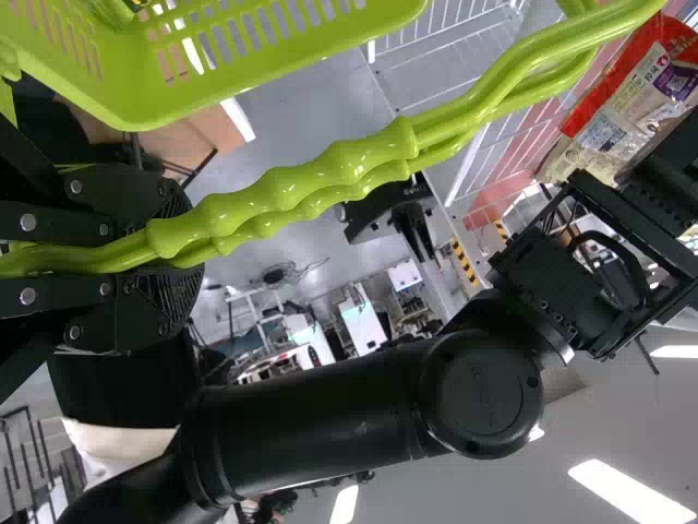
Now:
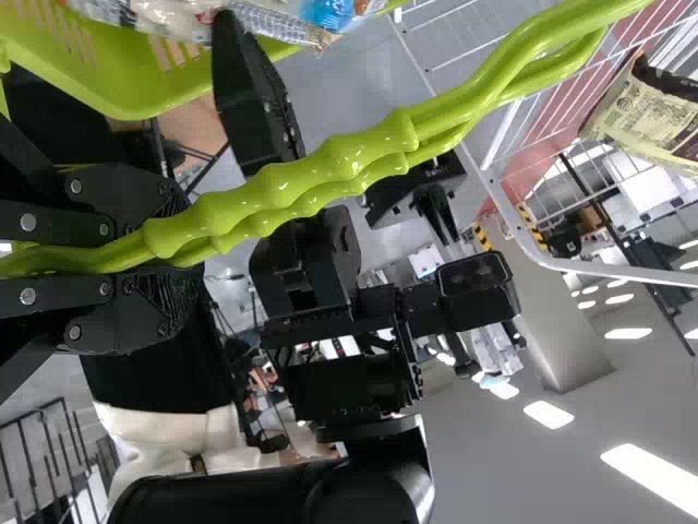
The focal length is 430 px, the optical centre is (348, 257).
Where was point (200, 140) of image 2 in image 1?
[180, 155]
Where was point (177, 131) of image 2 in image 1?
[158, 146]
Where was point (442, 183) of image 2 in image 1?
[419, 202]
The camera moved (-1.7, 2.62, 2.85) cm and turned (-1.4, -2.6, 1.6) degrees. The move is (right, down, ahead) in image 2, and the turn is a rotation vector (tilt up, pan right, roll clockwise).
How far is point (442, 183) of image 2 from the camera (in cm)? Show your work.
Same point in image 1: (419, 202)
Lens distortion: small
Without the rotation = (419, 202) rotated by (1.4, 2.6, -1.6) degrees = (438, 189)
Shift in y = 189 - 183 = 6 px, too small to triangulate
Estimated depth ≈ 258.6 cm
